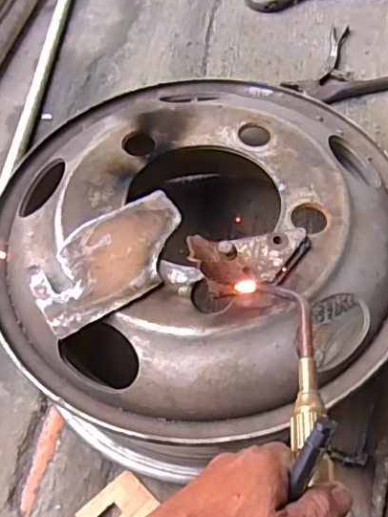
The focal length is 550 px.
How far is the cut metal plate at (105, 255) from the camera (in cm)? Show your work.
Endpoints: (33, 296), (181, 216)
Physical size ≈ 14.9 cm
Size in pixels = √((181 - 33)² + (296 - 216)²) = 168 px
Depth = focal length × physical size / size in pixels = 550 × 14.9 / 168 = 48.8 cm
